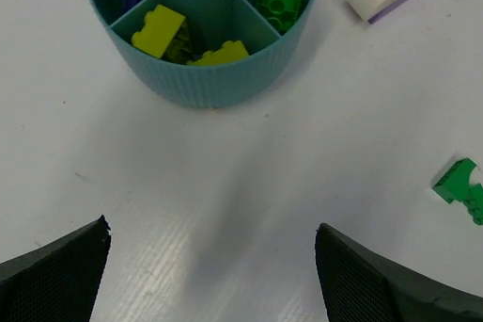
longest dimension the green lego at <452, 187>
~0.04 meters.
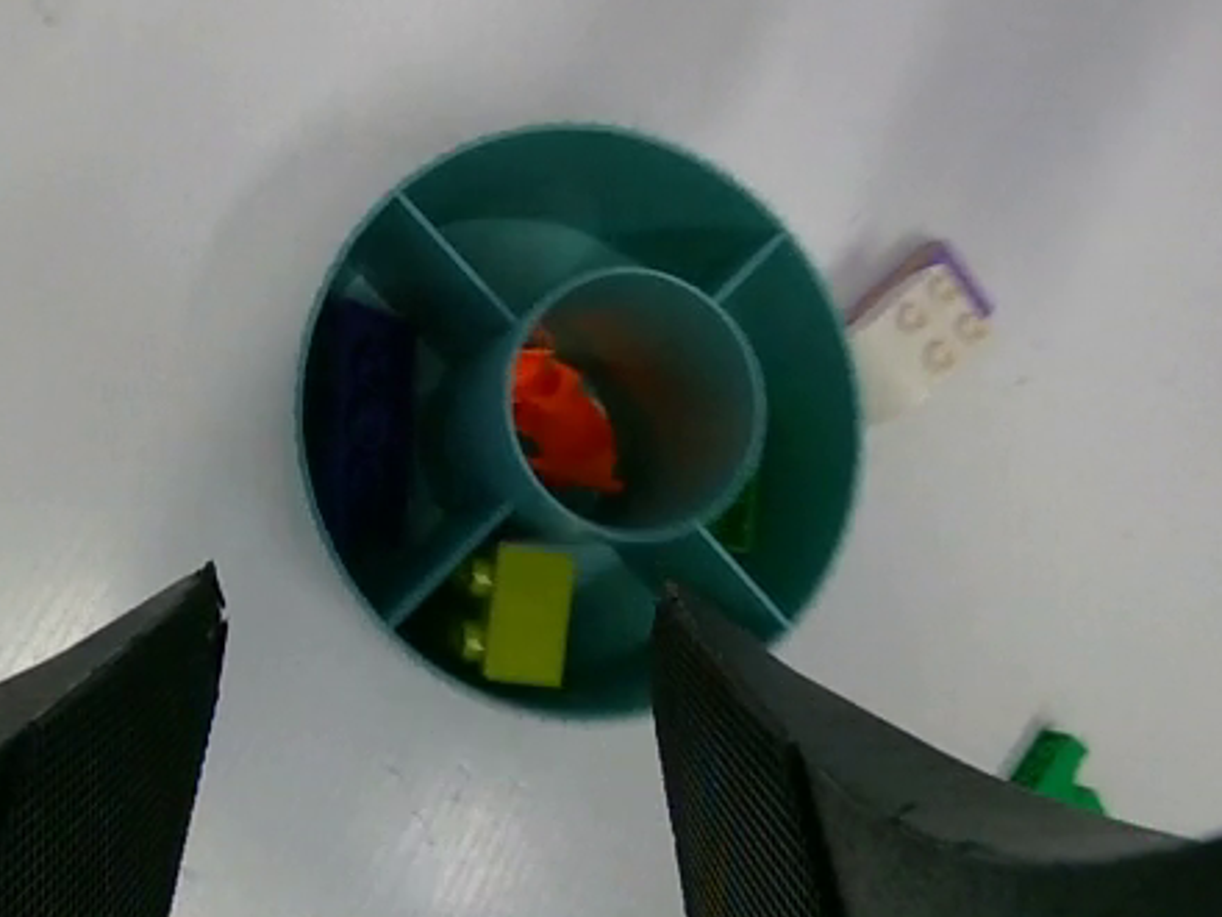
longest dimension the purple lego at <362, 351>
~0.07 meters.
